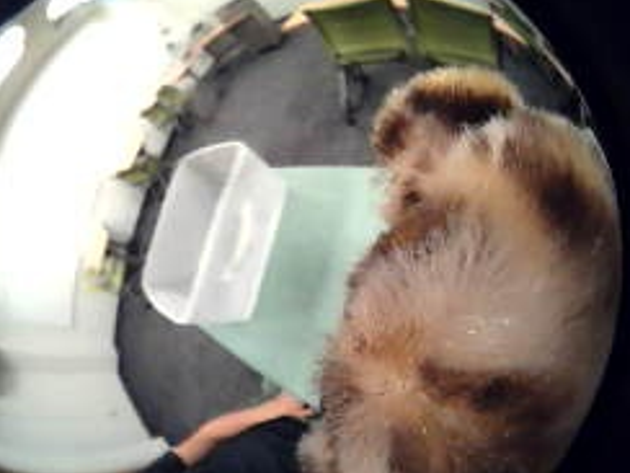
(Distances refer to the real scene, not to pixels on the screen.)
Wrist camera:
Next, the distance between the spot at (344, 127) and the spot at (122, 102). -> 278 cm
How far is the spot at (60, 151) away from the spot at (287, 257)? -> 287 cm
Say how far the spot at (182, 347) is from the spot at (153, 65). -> 378 cm
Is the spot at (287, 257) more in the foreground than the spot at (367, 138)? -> yes
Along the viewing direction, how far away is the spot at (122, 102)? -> 145 cm
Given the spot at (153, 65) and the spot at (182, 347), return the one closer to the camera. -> the spot at (182, 347)
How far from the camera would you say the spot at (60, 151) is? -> 87 cm
